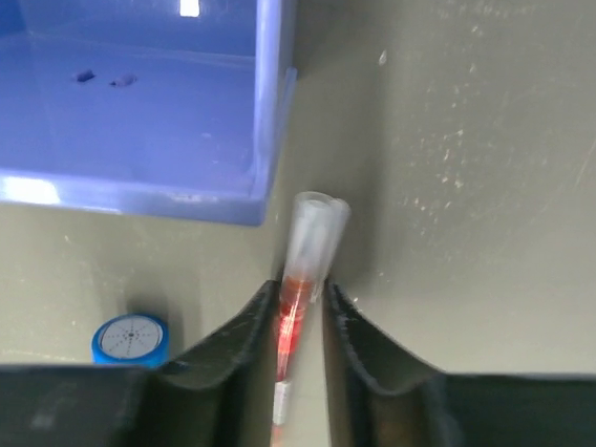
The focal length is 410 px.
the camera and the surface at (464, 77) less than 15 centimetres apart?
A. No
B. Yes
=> B. Yes
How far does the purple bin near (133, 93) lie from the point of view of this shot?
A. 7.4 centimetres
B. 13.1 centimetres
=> A. 7.4 centimetres
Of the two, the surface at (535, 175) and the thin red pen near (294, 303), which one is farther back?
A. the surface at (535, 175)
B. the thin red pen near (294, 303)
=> B. the thin red pen near (294, 303)
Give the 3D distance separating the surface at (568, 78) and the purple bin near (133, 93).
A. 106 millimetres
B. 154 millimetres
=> A. 106 millimetres
